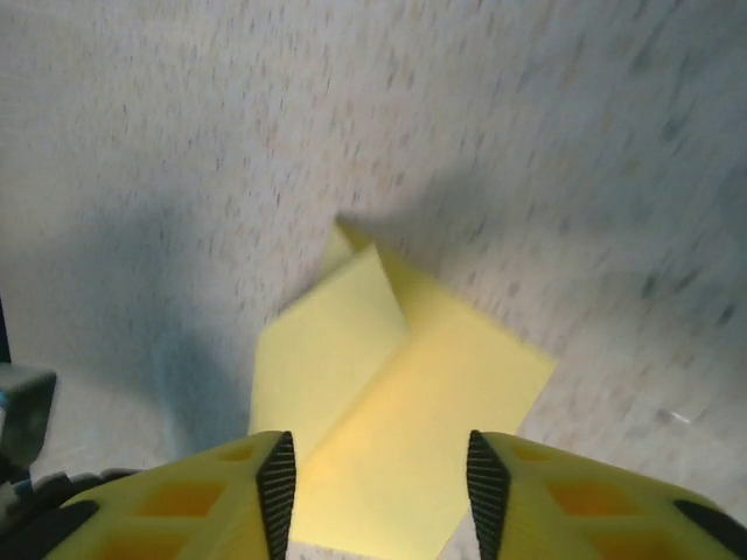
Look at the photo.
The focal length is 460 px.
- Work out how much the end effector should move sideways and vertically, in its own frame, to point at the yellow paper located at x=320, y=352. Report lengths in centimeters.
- The gripper should go 2.4 cm to the left and 3.5 cm down.
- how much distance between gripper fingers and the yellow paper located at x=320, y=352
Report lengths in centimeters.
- 9.7 cm in a straight line.
